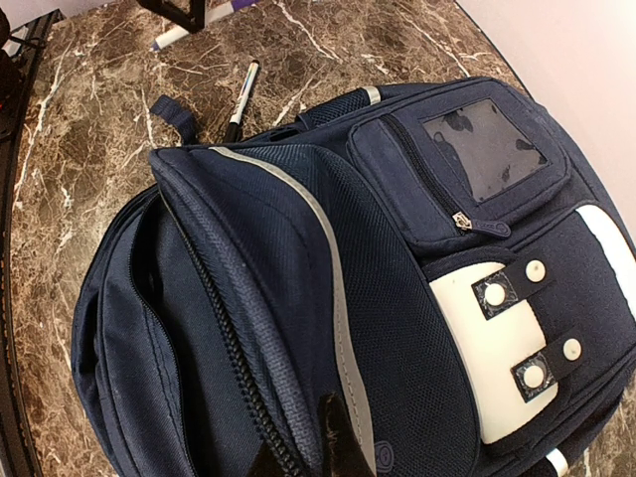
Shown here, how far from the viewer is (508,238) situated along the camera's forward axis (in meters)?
0.207

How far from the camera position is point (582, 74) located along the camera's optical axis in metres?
0.324

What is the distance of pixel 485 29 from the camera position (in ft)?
1.510

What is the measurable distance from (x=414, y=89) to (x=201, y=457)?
30.5 cm

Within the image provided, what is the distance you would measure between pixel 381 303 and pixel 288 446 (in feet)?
0.382

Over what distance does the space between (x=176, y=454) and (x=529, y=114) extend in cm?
34.8

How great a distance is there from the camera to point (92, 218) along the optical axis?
29.4cm

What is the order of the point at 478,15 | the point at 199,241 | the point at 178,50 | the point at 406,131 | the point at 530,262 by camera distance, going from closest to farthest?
the point at 199,241 < the point at 530,262 < the point at 406,131 < the point at 178,50 < the point at 478,15

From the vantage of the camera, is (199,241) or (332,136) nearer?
(199,241)

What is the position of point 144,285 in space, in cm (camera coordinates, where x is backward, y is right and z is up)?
(-18.4, -9.7, -2.8)

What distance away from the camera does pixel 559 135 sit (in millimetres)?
231

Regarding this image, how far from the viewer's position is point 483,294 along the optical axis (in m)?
0.190

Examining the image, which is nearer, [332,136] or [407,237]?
[407,237]

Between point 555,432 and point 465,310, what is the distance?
4.21 inches

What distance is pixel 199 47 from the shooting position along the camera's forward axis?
0.379 m

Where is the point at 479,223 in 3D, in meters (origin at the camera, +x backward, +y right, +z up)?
(-0.211, 0.116, 0.011)

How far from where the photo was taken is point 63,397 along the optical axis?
235mm

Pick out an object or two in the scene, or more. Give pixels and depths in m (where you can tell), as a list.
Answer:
- pen (241,94): 0.350 m
- clear window (483,149)
